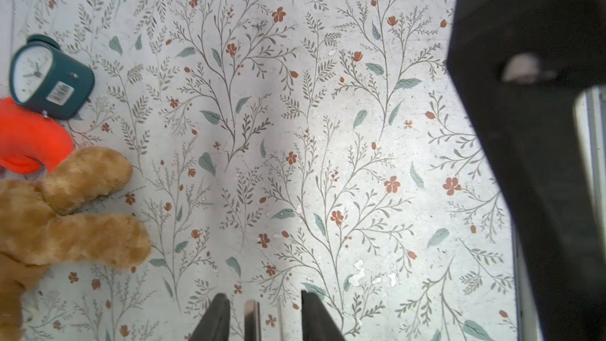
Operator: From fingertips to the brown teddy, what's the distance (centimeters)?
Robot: 30.4 cm
